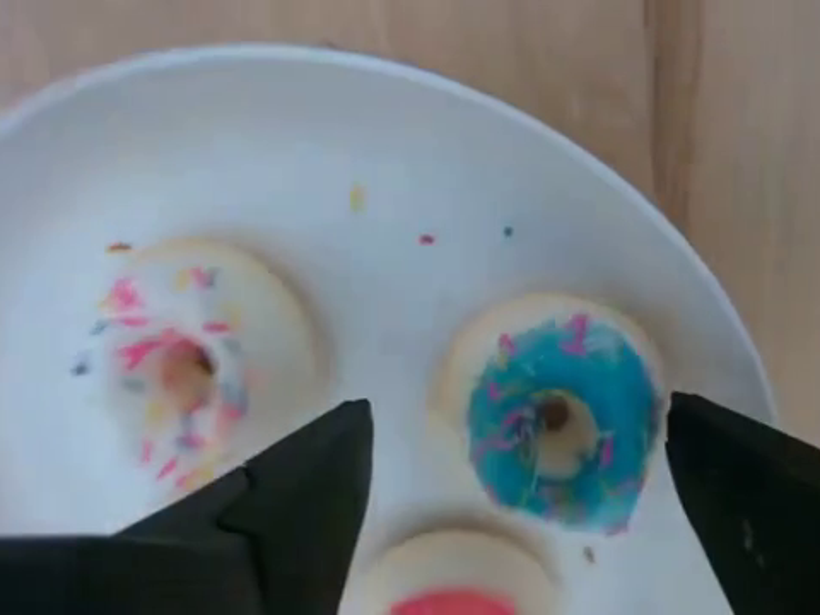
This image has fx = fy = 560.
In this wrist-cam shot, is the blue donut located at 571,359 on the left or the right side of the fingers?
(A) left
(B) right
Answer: B
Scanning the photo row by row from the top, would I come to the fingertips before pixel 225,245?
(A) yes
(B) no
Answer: B
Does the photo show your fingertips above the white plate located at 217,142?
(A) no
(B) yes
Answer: A
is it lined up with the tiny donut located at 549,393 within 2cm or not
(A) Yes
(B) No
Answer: A
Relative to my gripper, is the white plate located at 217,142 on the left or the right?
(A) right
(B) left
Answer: B
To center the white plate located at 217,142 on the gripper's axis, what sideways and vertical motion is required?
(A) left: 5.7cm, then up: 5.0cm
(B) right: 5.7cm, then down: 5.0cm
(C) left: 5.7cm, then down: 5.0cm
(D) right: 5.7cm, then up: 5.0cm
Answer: A
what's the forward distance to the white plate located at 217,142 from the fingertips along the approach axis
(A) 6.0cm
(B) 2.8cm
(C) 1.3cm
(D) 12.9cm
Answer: C
